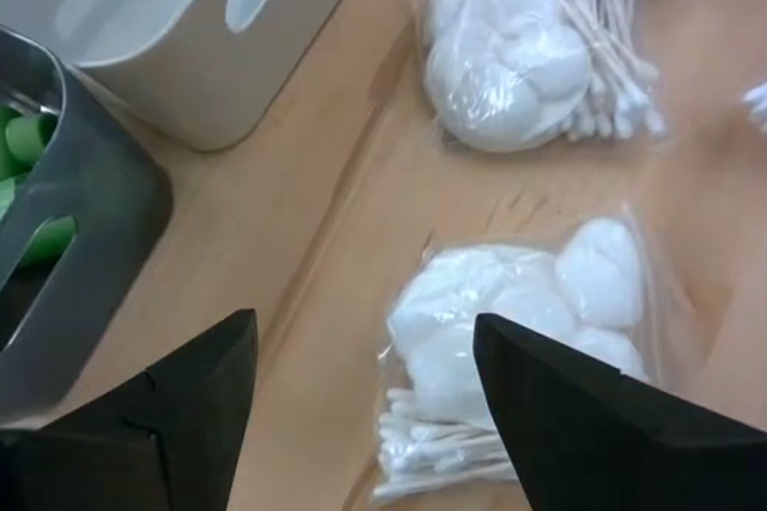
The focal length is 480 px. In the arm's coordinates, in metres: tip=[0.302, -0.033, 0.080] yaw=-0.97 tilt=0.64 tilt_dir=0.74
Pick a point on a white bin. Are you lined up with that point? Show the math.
White bin: at (191, 40)
Where the gripper would land, going straight down: (371, 354)
Offset right in the picture ≈ -0.049 m
Offset up in the picture ≈ 0.086 m
Picture right, in the arm's axes = (cos(yaw), sin(yaw)) = (cos(-0.97), sin(-0.97)) = (0.565, -0.825)
Picture up, in the arm's axes = (-sin(yaw), cos(yaw)) = (0.825, 0.565)
Move = offset right × picture right + offset up × picture up = -0.049 × (0.565, -0.825) + 0.086 × (0.825, 0.565) = (0.043, 0.089) m
Goal = tip + move = (0.302, -0.033) + (0.043, 0.089) = (0.345, 0.056) m
Length of the move = √(0.043² + 0.089²) = 0.099 m
Lined up (within 0.02 m)? 0.099 ≥ 0.02, so no
